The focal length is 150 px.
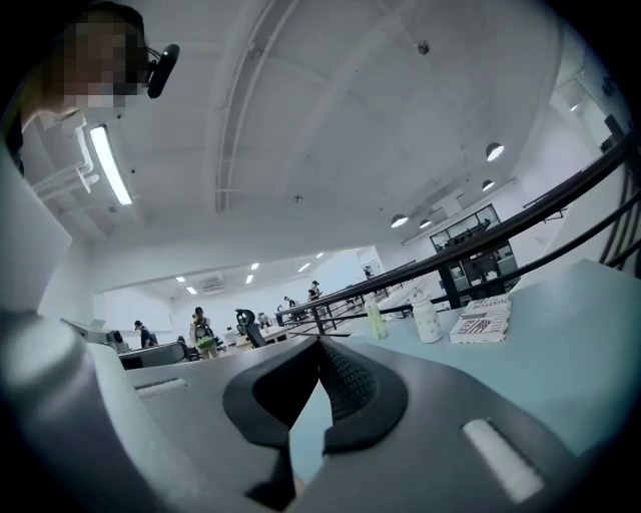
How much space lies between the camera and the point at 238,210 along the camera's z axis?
309.4 cm

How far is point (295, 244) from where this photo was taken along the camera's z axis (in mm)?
3732

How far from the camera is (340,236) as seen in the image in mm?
4545

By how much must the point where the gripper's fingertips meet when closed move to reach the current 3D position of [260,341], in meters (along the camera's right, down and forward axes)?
(-0.491, 0.612, 1.022)

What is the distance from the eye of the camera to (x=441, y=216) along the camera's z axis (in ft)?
17.981

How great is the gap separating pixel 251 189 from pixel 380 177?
133.42 inches

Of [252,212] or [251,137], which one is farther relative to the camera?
[252,212]

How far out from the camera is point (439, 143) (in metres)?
2.763

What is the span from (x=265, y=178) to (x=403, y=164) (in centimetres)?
358.6

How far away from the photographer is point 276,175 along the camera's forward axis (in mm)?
2842

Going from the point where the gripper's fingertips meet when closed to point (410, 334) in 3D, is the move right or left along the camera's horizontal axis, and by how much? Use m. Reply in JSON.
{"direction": "right", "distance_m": 0.395}

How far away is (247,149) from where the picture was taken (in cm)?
204.9

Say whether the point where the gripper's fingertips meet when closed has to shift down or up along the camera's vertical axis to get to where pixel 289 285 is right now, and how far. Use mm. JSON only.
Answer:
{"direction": "down", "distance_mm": 1044}

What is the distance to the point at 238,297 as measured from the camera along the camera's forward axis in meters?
6.008

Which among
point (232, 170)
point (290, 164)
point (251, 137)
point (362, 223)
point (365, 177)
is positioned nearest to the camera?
point (251, 137)

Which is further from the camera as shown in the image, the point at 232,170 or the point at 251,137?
the point at 232,170

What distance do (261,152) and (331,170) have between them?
1615 mm

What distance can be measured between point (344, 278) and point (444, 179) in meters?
5.509

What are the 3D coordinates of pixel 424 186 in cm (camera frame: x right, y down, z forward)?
(380.2, -273.6, 465.5)

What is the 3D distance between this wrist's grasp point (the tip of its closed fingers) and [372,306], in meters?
0.651

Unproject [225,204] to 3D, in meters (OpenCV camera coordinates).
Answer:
(-2.018, -1.190, 2.812)

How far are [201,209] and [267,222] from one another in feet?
4.911

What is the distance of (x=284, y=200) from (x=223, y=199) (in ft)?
4.889

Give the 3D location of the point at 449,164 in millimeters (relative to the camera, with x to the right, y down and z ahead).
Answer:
(4220, -3171, 3618)

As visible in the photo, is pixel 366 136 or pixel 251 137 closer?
pixel 251 137

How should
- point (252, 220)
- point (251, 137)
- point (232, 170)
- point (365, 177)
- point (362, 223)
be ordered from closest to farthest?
point (251, 137) < point (232, 170) < point (252, 220) < point (365, 177) < point (362, 223)

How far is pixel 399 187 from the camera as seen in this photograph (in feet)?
14.689
